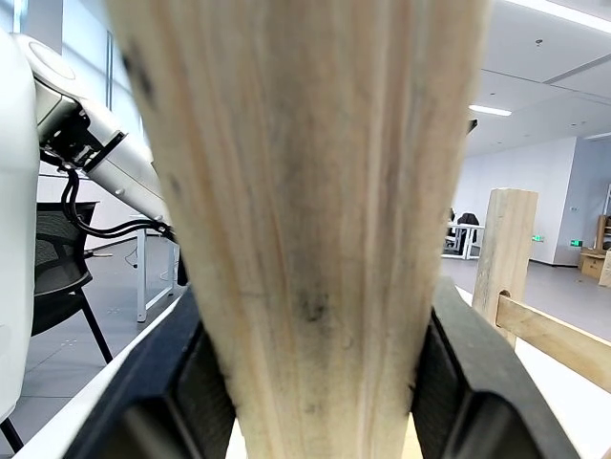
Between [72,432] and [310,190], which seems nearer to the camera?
[310,190]

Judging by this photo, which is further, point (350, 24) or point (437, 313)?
point (437, 313)

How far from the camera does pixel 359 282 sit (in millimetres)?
59

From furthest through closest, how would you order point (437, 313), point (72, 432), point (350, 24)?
1. point (72, 432)
2. point (437, 313)
3. point (350, 24)

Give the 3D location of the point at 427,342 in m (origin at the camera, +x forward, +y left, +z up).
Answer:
(0.066, -0.025, -0.022)

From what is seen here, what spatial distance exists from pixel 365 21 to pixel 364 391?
0.239 ft

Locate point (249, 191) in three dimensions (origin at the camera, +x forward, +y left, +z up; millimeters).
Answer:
(54, 13, 10)

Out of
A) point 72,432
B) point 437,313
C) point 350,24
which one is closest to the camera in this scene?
point 350,24

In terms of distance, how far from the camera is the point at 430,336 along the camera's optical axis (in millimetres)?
65

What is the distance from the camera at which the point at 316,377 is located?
0.067 m

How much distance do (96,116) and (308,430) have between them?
0.357 meters

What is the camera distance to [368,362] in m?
0.065

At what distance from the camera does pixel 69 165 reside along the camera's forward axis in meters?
0.302

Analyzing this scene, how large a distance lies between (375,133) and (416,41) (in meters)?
0.015

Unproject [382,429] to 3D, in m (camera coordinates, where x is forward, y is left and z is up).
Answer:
(0.074, -0.017, -0.048)

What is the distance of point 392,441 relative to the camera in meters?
0.077

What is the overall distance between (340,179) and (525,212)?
0.864 ft

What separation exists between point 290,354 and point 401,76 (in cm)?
5.8

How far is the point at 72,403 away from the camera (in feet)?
0.945

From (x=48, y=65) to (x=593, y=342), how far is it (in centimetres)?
51.4

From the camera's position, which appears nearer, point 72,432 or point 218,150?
point 218,150

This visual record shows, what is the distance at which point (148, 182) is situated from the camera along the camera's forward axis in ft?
1.097

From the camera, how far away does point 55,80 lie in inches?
10.47
